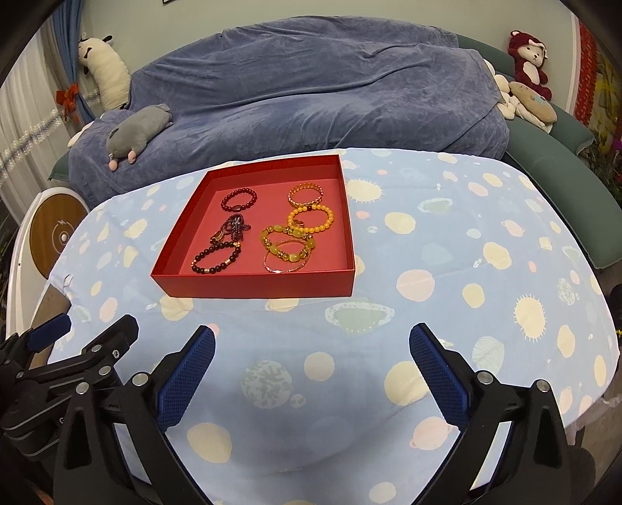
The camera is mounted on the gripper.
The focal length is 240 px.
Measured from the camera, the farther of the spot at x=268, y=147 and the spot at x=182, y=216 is the spot at x=268, y=147.
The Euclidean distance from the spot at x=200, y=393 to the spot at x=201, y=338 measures 17.0cm.
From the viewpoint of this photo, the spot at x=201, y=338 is 9.3cm away.
